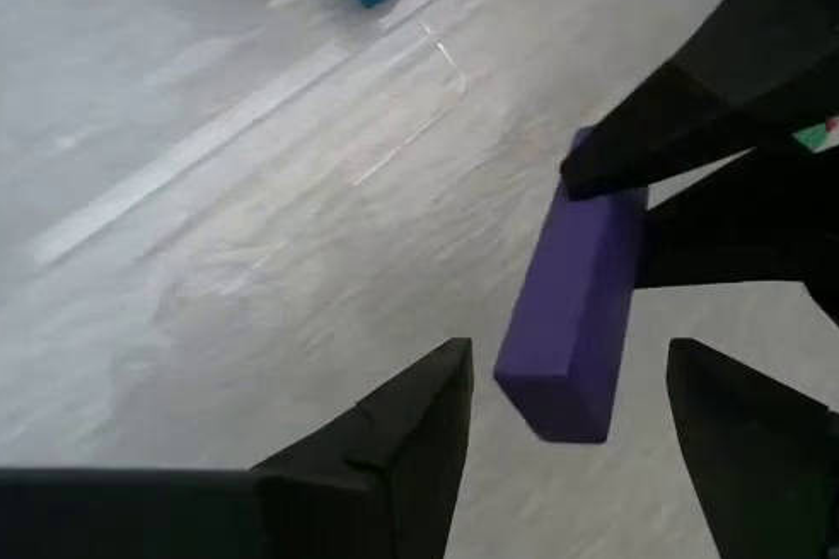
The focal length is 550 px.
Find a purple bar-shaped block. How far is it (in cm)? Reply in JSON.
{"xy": [575, 314], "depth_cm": 9.8}
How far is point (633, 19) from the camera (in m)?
0.356
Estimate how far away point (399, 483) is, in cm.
6.3
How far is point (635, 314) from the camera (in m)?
0.335
